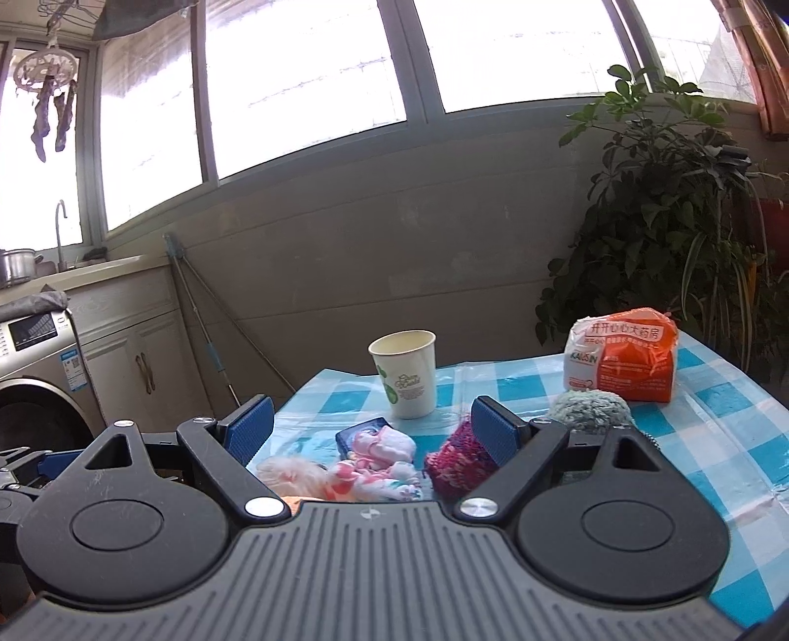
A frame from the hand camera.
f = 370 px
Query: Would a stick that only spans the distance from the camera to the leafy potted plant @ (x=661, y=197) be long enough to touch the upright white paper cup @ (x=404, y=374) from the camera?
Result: yes
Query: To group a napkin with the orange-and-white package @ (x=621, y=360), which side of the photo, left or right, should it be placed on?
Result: right
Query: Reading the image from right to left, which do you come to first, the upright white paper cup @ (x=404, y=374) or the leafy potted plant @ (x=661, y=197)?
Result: the leafy potted plant
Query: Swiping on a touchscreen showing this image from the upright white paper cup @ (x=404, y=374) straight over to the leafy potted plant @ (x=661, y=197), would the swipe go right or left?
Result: right
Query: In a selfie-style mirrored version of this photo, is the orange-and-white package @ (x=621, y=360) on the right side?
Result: no
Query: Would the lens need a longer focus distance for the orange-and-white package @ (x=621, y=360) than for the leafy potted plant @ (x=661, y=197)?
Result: no
